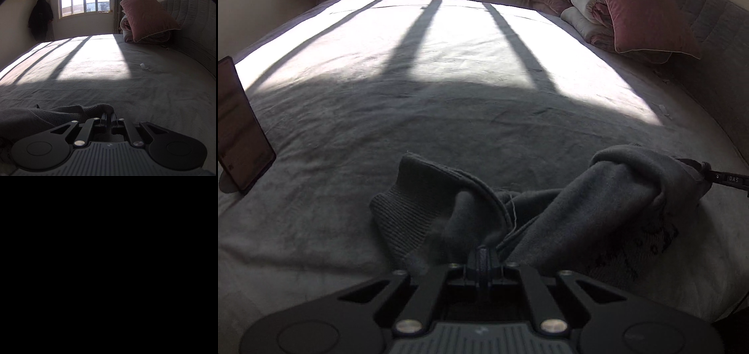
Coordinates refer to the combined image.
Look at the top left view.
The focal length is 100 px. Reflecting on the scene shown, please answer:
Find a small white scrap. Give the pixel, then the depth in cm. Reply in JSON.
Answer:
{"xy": [143, 66], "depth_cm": 41.1}

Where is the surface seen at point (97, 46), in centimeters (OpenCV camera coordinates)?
(-8.8, -32.9, 71.7)

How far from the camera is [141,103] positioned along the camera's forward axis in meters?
0.252

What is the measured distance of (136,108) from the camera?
0.238 metres

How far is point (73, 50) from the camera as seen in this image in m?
0.684

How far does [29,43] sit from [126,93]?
7.999 ft

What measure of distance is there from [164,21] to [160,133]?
0.767 metres

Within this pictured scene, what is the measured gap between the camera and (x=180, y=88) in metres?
0.297

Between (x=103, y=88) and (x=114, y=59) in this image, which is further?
(x=114, y=59)

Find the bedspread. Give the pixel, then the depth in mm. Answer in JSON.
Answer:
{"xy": [162, 94], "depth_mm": 276}

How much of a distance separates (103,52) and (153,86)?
0.410m

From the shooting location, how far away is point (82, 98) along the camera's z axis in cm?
27.3

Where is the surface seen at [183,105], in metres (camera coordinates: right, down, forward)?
(0.218, 0.045, 0.234)

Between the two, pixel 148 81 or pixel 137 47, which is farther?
pixel 137 47

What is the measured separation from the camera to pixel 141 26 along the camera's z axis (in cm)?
61.1

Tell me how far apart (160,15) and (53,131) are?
83.6 centimetres

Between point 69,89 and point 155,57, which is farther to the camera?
point 155,57

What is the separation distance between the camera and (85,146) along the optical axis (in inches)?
2.17

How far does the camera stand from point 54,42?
3.897 feet
